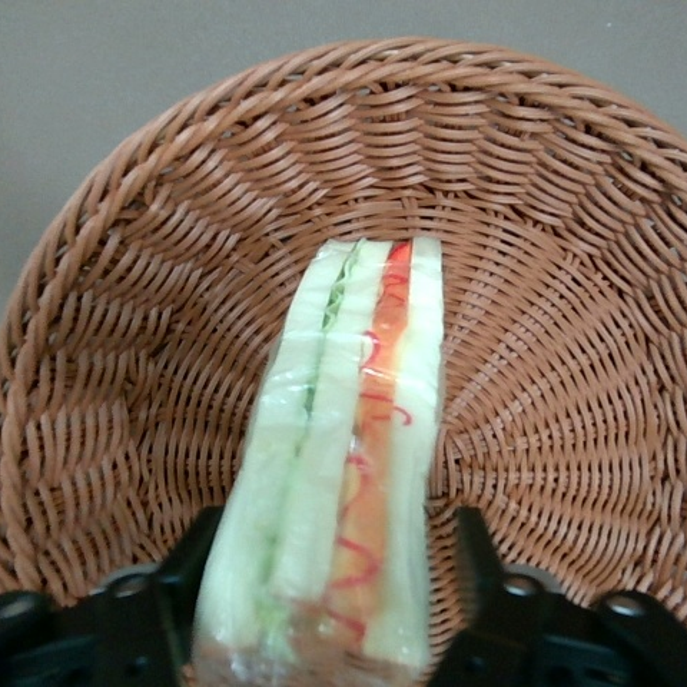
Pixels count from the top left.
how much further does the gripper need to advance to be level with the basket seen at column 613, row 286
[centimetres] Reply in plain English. Moving straight along its axis, the tool tip reaches the level of the basket seen at column 613, row 286 after 7.7cm.
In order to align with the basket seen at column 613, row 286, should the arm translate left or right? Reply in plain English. The basket seen at column 613, row 286 lies to the gripper's right.
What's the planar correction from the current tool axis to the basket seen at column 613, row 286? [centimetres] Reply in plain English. The in-plane displacement from the gripper axis to the basket seen at column 613, row 286 amounts to 10.6cm to the right and 6.7cm up.
